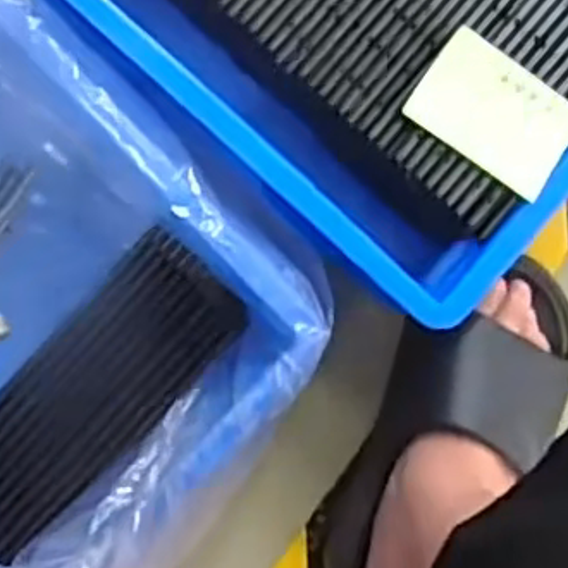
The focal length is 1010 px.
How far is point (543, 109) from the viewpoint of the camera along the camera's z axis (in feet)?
2.008

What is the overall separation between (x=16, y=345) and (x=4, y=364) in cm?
1.6

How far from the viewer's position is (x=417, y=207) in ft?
2.237

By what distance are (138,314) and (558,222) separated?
0.295m

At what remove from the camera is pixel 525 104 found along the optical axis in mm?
612

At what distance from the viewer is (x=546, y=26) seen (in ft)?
2.017

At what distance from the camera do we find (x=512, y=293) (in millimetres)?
654

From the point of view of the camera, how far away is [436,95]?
1.964 feet

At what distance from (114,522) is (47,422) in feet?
0.424

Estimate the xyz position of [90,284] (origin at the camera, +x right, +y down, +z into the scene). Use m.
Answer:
(-0.128, 0.000, 0.671)

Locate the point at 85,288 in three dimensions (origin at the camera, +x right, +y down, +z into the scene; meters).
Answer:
(-0.131, 0.003, 0.671)

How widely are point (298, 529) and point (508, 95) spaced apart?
31.2 cm

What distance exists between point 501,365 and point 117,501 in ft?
0.819

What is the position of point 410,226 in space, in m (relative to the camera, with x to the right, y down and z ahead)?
(0.084, -0.039, 0.680)

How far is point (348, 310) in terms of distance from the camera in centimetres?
69.0

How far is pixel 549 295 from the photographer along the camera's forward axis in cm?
66.6

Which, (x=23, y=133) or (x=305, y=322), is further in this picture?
(x=23, y=133)

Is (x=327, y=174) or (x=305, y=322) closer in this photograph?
(x=305, y=322)

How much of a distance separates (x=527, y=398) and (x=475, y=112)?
187mm

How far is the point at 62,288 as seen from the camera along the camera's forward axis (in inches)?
26.37
